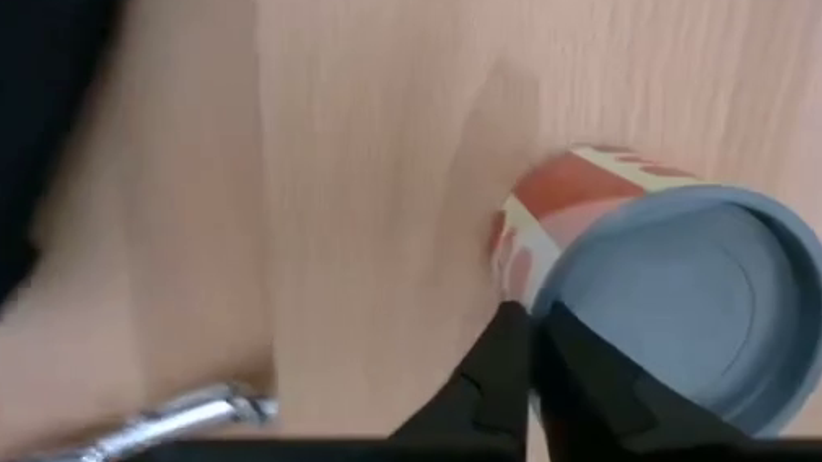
is the red-labelled can at (681, 303) left of the jaws
No.
